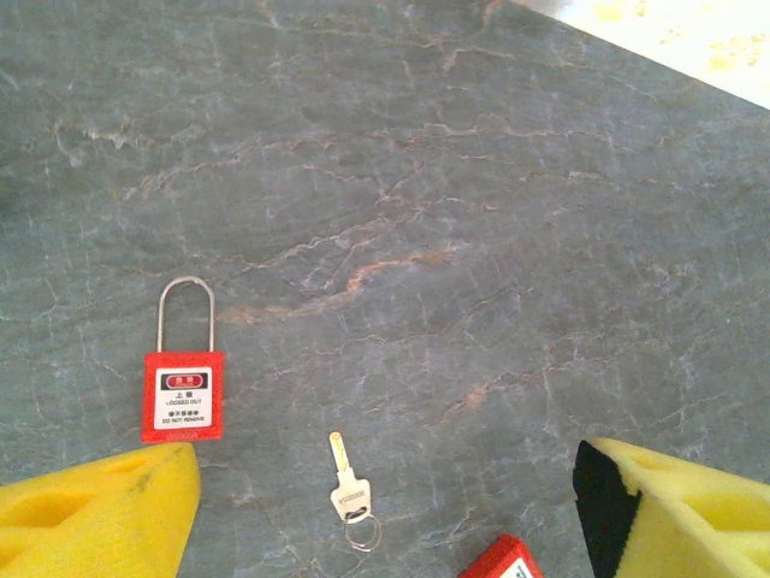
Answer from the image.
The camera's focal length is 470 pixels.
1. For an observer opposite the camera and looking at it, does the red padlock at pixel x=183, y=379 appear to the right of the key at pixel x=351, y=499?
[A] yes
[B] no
A
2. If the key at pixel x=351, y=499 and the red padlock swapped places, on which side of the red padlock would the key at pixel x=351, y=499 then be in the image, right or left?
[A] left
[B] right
A
